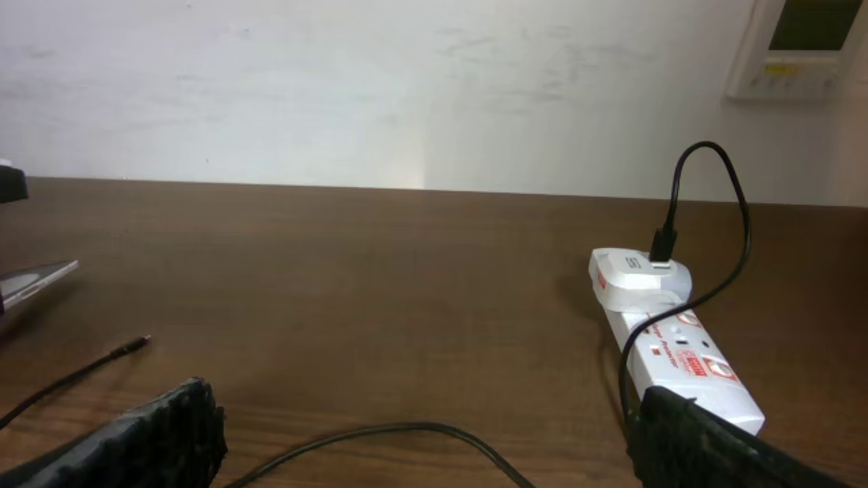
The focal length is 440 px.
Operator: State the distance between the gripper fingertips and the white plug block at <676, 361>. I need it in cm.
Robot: 27.5
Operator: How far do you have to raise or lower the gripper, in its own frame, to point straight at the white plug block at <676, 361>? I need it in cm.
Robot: 13.1 down
